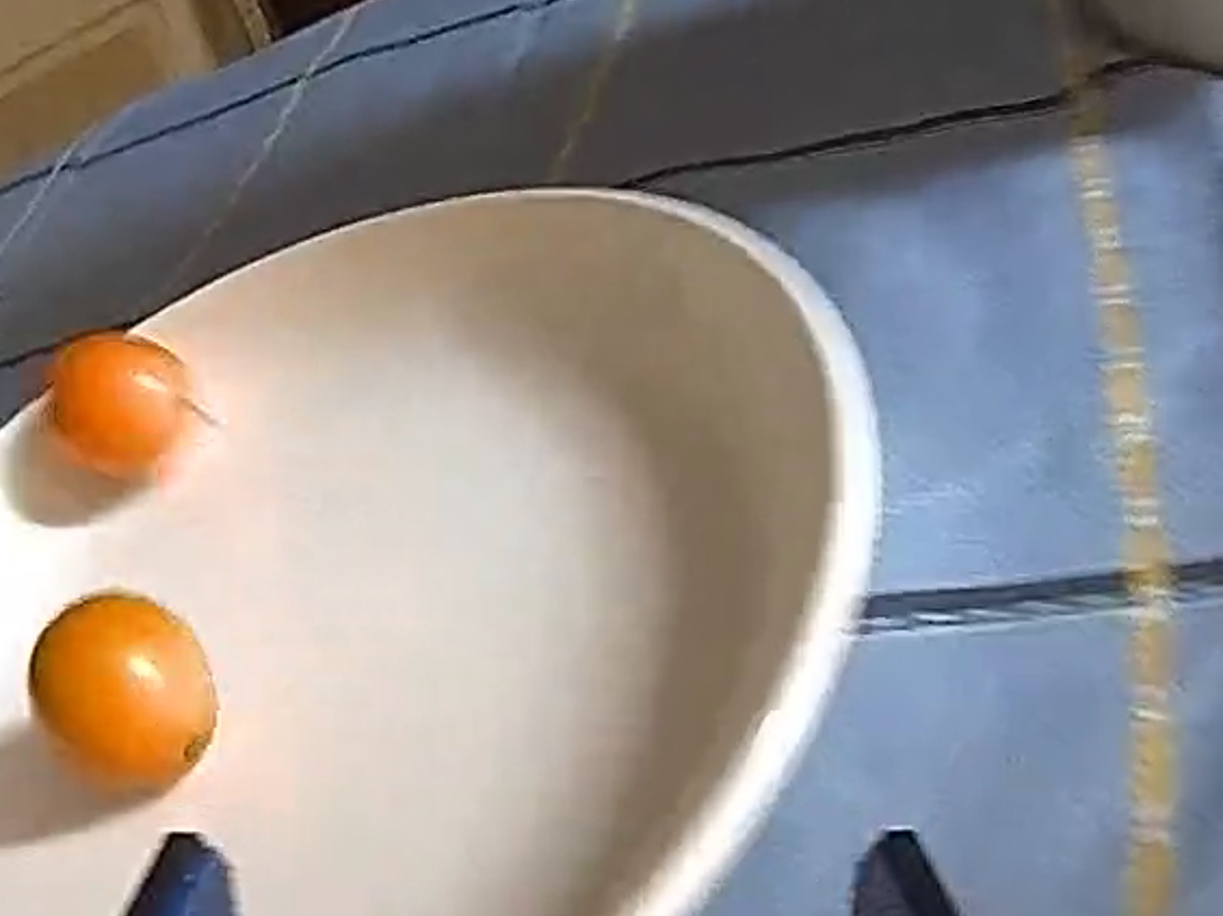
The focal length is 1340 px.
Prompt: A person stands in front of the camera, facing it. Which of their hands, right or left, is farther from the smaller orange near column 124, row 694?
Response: left

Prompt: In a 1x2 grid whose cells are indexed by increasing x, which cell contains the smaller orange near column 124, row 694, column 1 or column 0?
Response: column 0

